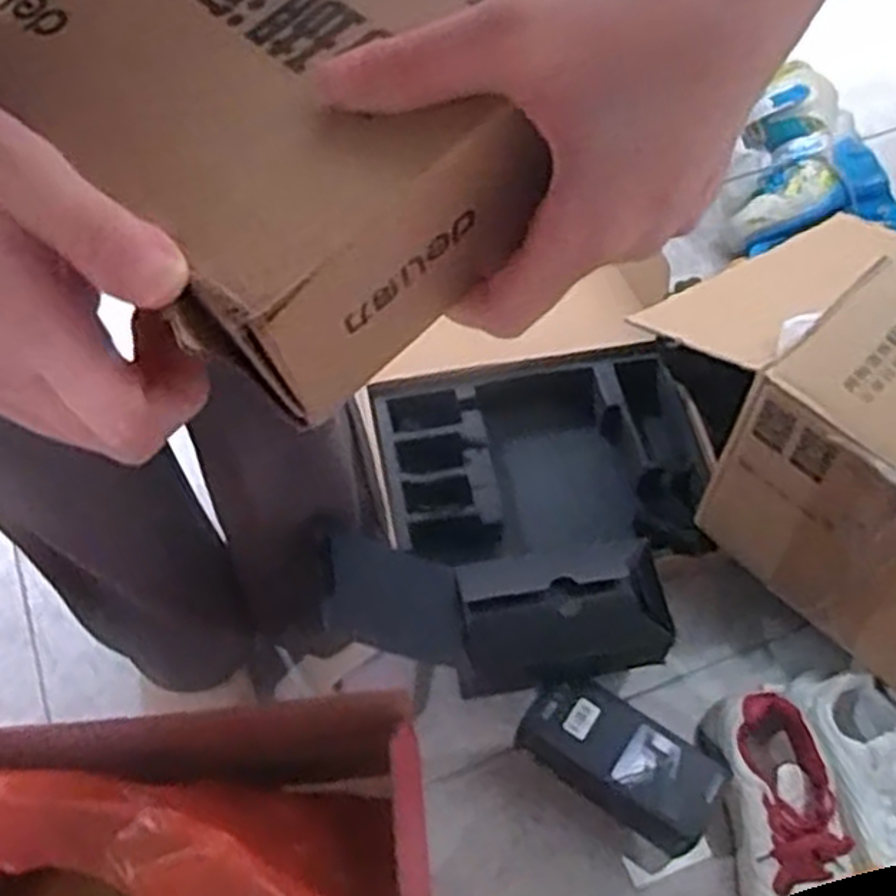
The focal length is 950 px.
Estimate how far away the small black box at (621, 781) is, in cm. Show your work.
Endpoints: (531, 704), (710, 823)
Real size ≈ 20.3 cm
Apparent size = sqrt((710 - 531)^2 + (823 - 704)^2) = 215 px
Depth = focal length * real size / apparent size = 950 * 20.3 / 215 = 89.7 cm
